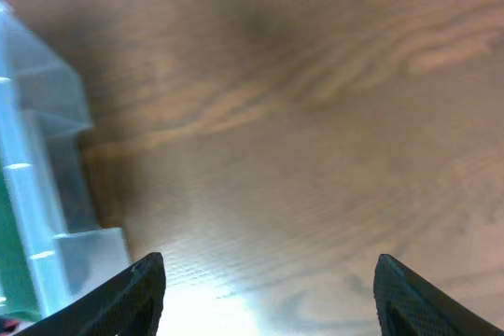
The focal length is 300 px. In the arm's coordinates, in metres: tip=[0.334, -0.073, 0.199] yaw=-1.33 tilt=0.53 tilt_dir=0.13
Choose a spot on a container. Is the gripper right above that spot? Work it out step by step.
Container: pixel (38, 188)
Going straight down, the gripper lands at: (256, 221)
Gap right in the picture ≈ -0.128 m
Gap up in the picture ≈ 0.028 m
Picture right, in the arm's axes = (cos(yaw), sin(yaw)) = (cos(-1.33), sin(-1.33)) = (0.238, -0.971)
Picture up, in the arm's axes = (-sin(yaw), cos(yaw)) = (0.971, 0.238)
Move = gap right · picture right + gap up · picture up = -0.128 · (0.238, -0.971) + 0.028 · (0.971, 0.238) = (-0.003, 0.131) m
Goal = tip + move = (0.334, -0.073) + (-0.003, 0.131) = (0.331, 0.058) m
Length of the move = √((-0.003)² + 0.131²) = 0.131 m
Lined up (within 0.02 m)? 0.131 ≥ 0.02, so no
